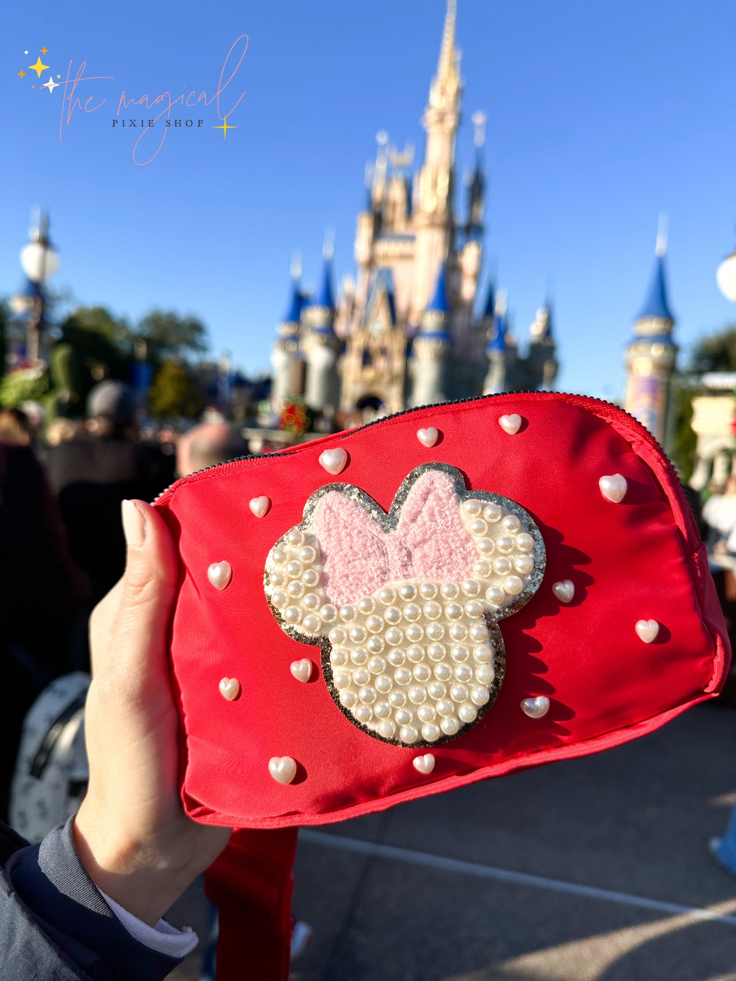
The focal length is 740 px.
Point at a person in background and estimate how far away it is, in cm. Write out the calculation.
Position in the image: (103, 483)
Opposite edges: (81, 667), (115, 383)
Size in pixels = √((115 - 81)² + (667 - 383)²) = 286 px
Real size ≈ 105.0 cm
Depth = focal length · real size / size in pixels = 740 · 105.0 / 286 = 271.7 cm
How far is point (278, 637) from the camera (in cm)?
124.5
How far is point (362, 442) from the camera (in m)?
1.26
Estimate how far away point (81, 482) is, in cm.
268.5
